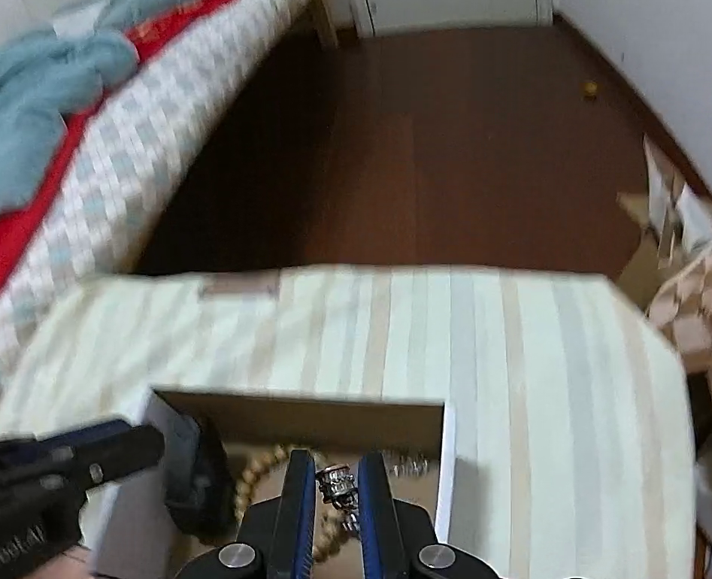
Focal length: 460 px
Checking: how far is the point at (x=372, y=119) from my camera right now? Roughly is fine. Reply in plain English.
=> The distance between the camera and the point at (x=372, y=119) comes out to 1.4m.
What's the distance to the point at (x=141, y=7) from the camera position? Roughly is fine. Reply in plain English.
=> Measured from the camera, the point at (x=141, y=7) is 1.4m away.
Please tell me the depth of the point at (x=410, y=7) as seen from the camera. Roughly is fine. Reply in plain English.
=> The distance from the camera to the point at (x=410, y=7) is 1.9m.
How far is the point at (x=410, y=207) from me, looking through this camera? Roughly is fine. Reply in plain English.
=> The z-distance from the camera to the point at (x=410, y=207) is 1.1m.
What's the camera depth reading for the point at (x=263, y=109)? Roughly is fine. Reply in plain English.
=> The camera sees the point at (x=263, y=109) at a depth of 1.6m.
how far the point at (x=410, y=7) from the point at (x=410, y=207)
Roughly is fine. Reply in plain English.
=> The straight-line distance between the point at (x=410, y=7) and the point at (x=410, y=207) is 1.4m.
Which is nearer to us in this shot, the point at (x=255, y=246) or the point at (x=110, y=208)? Reply in plain English.
=> Of the point at (x=255, y=246) and the point at (x=110, y=208), the camera is closer to the point at (x=110, y=208).
